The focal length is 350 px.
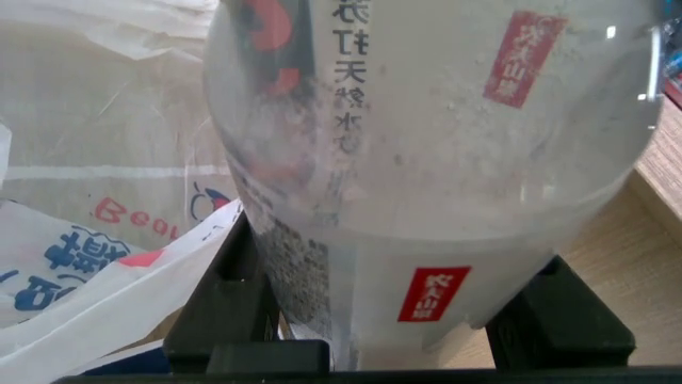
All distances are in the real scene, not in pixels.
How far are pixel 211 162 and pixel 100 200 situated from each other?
0.093 meters

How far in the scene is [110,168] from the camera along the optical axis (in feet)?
0.783

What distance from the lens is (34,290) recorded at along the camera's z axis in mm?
175

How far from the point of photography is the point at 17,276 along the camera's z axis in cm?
17.4

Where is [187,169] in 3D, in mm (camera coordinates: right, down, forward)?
(-124, -18, 282)

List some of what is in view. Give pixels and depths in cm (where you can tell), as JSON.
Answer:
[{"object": "bag", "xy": [96, 213], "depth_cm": 22.0}, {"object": "bottle", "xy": [427, 160]}]

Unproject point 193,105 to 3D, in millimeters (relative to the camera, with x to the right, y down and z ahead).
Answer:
(-130, -76, 307)

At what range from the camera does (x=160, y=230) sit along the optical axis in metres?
0.242

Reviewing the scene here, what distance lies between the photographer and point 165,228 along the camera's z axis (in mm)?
246

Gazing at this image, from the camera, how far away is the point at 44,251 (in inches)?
7.32

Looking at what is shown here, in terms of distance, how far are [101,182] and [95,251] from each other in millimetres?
52

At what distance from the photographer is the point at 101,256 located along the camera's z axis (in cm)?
20.3

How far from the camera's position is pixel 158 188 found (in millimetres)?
257
